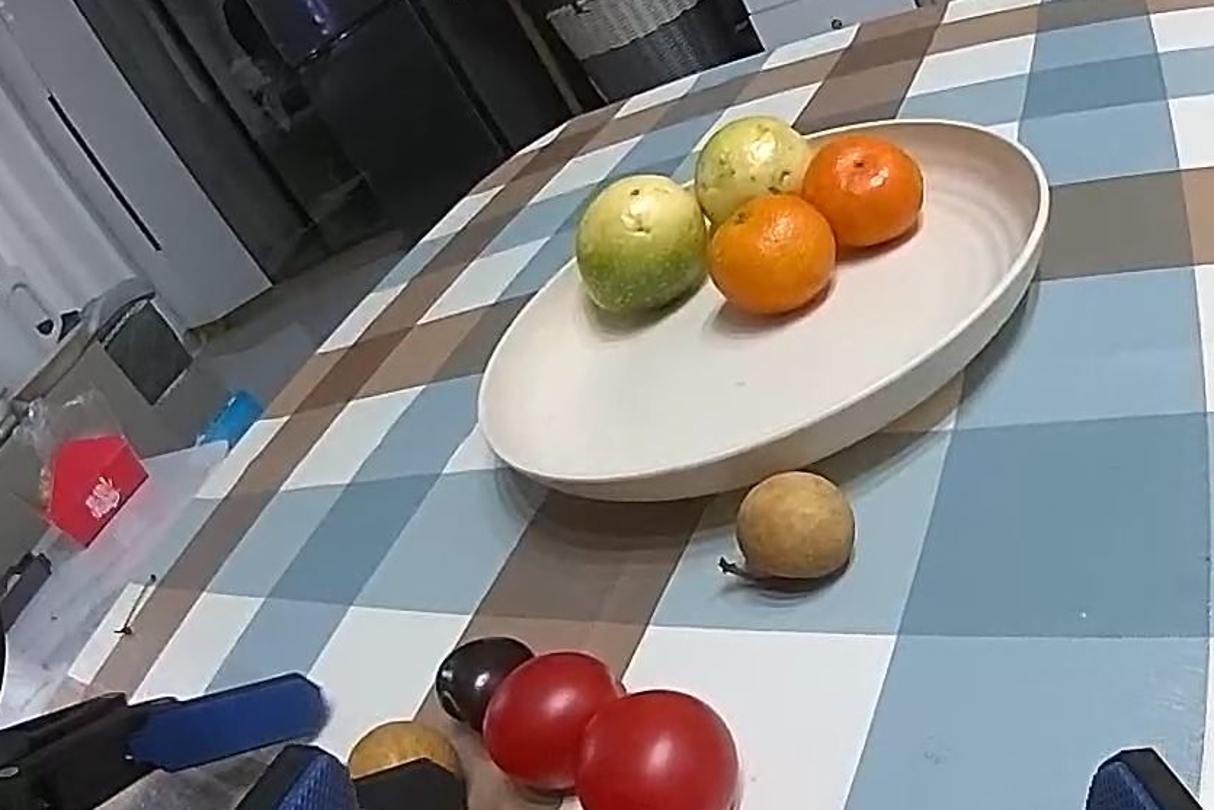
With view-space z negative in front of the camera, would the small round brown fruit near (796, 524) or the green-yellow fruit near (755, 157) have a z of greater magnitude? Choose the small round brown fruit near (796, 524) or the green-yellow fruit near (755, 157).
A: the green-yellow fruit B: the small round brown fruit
A
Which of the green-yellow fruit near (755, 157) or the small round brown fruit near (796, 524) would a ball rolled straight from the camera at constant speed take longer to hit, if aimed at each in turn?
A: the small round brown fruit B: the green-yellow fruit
B
